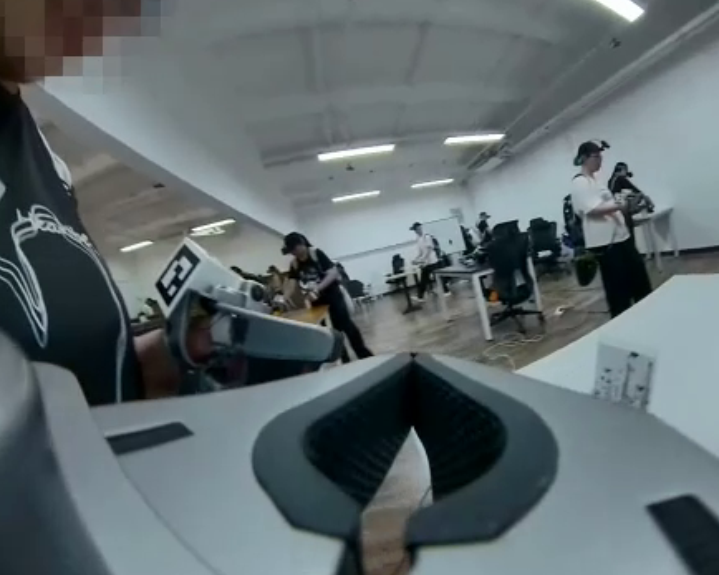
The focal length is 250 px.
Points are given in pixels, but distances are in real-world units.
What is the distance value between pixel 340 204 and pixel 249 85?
12.900 feet

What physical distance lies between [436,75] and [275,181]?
430.5 cm

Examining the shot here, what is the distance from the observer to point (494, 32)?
2025 millimetres

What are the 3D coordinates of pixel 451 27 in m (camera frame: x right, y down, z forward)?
(1.037, -3.453, 2.064)

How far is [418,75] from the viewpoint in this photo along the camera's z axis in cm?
305.5

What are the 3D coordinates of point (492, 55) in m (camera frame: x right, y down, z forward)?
(1.945, -3.652, 2.492)

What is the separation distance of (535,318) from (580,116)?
13.208ft

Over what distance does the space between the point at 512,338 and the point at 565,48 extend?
478.8 cm

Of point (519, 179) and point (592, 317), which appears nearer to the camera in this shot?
point (592, 317)

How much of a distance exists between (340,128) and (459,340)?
438.9 cm

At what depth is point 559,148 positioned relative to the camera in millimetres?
3557

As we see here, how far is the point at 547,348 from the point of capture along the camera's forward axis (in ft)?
6.13

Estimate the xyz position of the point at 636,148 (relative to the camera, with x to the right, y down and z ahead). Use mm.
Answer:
(4172, -1976, 1917)

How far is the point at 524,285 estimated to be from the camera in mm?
2303

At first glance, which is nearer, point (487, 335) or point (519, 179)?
point (487, 335)

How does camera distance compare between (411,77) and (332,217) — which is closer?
(411,77)

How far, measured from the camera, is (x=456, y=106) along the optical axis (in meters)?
3.89

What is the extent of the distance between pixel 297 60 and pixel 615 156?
5323 mm

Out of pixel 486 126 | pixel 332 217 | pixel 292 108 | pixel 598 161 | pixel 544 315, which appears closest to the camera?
pixel 598 161

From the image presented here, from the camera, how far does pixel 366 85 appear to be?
3.26m

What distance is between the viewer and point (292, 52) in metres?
2.46

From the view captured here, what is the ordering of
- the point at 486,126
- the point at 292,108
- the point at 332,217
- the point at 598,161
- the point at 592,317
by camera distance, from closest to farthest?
the point at 598,161
the point at 592,317
the point at 292,108
the point at 486,126
the point at 332,217

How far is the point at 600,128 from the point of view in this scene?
7.948 feet
